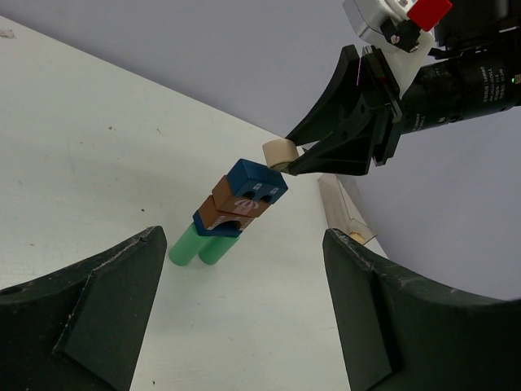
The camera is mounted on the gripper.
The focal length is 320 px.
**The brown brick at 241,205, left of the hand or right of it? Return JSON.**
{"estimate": "left"}

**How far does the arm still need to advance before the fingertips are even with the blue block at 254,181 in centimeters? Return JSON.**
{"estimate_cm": 13.8}

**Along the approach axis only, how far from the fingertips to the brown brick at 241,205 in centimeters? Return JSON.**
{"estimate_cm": 13.7}

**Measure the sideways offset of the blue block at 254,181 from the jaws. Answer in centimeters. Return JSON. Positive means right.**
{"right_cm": 0.4}

